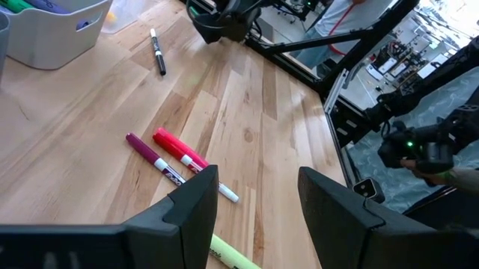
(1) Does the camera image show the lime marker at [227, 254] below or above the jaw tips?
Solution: below
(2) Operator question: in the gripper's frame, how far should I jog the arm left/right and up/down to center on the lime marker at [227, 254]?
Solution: left 26 mm, down 155 mm
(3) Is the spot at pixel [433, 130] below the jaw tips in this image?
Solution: no
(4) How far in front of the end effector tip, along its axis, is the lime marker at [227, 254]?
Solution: 107 mm
